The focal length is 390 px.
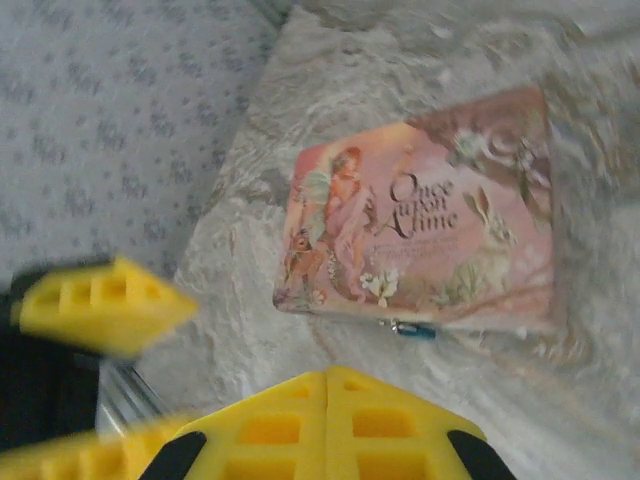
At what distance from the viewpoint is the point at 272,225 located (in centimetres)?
55.3

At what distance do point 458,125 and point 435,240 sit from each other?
0.327 ft

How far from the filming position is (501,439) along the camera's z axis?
30.7cm

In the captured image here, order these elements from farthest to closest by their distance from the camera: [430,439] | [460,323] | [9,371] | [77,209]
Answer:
[77,209]
[460,323]
[9,371]
[430,439]

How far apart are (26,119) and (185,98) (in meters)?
0.234

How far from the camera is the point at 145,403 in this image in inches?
23.82

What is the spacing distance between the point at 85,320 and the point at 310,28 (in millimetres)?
631

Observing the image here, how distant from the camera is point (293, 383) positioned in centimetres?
8.3

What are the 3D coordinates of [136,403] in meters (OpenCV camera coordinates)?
(-0.297, 0.263, 0.619)

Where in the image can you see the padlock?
(413,329)

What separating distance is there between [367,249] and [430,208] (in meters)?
0.064

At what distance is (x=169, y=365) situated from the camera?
0.599 meters

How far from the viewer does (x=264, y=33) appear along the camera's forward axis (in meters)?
0.739

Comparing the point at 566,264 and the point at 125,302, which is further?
the point at 566,264

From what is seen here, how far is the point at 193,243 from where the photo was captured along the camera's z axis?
0.660 m

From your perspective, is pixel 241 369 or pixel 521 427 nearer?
pixel 521 427

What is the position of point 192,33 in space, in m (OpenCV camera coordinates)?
(-0.217, -0.345, 0.650)

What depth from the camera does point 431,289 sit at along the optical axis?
0.293m
